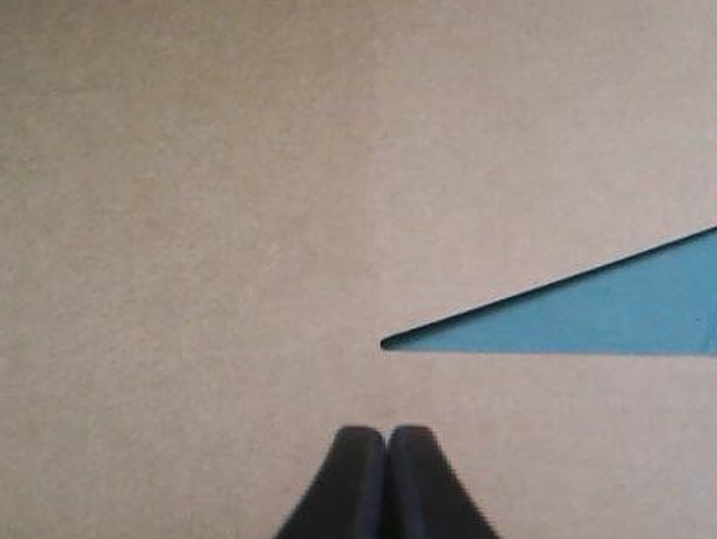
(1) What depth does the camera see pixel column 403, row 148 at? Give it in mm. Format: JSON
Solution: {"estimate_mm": 224}
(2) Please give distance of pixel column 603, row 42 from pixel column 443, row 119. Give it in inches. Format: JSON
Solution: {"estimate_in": 1.9}
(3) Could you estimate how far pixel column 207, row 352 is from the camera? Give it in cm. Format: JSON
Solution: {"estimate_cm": 21.0}
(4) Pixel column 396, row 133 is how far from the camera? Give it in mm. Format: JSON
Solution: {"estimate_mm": 226}
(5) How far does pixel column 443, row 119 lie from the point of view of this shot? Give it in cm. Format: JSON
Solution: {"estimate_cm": 22.6}
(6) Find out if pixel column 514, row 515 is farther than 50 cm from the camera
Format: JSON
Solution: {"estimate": false}
